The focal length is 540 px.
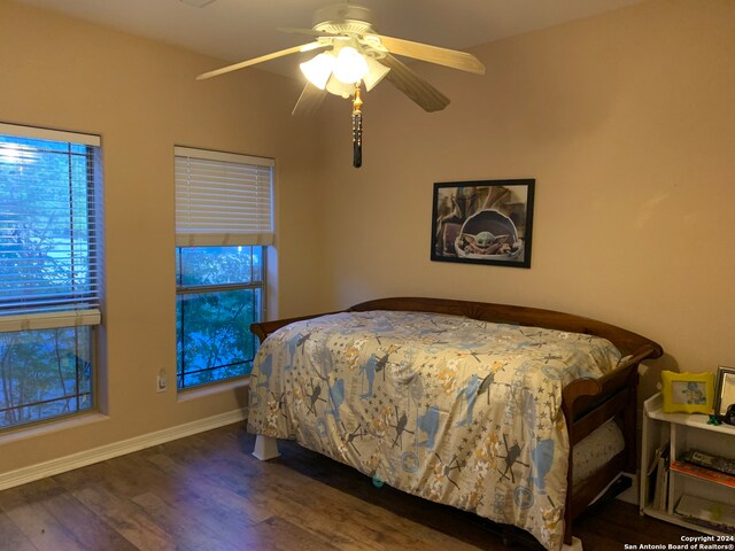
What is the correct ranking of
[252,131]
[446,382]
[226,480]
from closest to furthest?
[446,382], [226,480], [252,131]

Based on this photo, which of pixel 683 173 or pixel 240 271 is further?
pixel 240 271

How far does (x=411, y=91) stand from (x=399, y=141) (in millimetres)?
1378

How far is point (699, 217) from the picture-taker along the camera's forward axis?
2.59 m

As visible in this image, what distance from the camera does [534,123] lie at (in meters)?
3.10

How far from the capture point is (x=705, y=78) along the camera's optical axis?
254 centimetres

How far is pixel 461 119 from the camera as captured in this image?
343 cm

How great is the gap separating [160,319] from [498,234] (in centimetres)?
218

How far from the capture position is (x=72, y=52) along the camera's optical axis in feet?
9.62

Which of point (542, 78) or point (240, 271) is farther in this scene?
point (240, 271)

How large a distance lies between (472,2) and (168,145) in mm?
1969

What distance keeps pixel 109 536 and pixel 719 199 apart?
10.3 ft

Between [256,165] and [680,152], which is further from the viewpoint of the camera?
[256,165]

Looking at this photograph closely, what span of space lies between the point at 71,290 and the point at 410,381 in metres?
2.04

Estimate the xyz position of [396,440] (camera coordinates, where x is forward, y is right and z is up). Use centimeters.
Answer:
(247, 13, -75)

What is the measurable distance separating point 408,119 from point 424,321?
1430mm

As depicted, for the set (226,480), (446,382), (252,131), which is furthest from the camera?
(252,131)

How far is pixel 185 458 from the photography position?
10.4ft

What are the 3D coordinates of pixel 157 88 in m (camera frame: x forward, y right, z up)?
(3.30, -1.28, 1.14)

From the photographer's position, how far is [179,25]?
3041 millimetres

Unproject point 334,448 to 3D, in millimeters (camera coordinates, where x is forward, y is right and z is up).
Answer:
(2717, -164, -868)

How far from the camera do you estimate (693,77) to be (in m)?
2.58

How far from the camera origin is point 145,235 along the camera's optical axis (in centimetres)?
330
